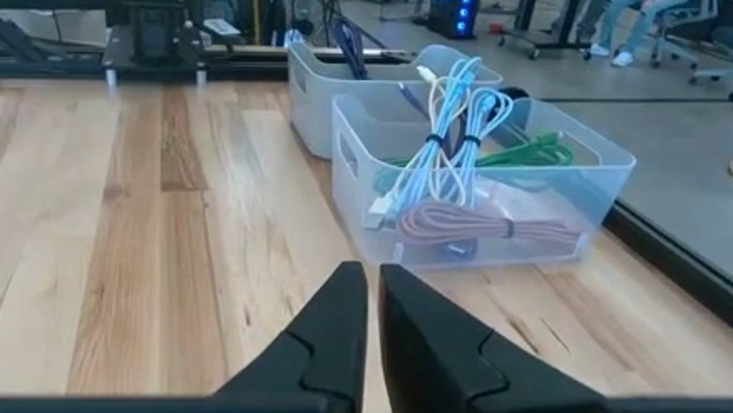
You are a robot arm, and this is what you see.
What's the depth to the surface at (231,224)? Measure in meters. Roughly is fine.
0.4m

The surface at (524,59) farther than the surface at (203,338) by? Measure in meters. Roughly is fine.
4.3m

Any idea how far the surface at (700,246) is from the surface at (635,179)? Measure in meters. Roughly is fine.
0.6m

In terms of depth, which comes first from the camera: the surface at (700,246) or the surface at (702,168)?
the surface at (700,246)

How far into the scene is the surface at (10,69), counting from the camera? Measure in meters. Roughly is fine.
0.6m

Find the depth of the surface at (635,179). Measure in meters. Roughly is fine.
2.8m

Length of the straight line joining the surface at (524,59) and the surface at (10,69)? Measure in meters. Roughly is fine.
4.5m

